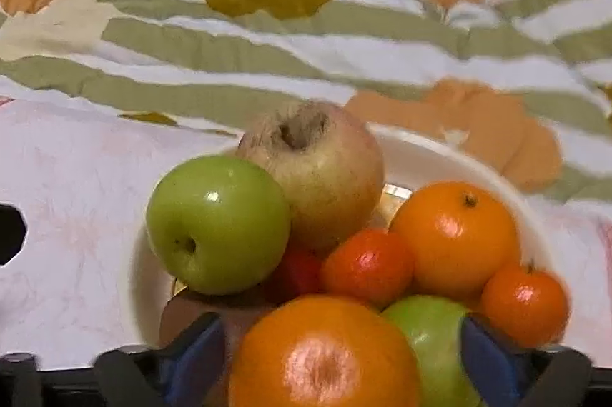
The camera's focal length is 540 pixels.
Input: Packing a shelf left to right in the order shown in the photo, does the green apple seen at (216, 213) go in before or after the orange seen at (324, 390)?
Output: Before
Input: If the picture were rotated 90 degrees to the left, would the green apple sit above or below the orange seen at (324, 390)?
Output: Below
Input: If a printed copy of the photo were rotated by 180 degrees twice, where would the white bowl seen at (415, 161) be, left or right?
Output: Right
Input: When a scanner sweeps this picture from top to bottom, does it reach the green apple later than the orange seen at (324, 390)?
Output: No
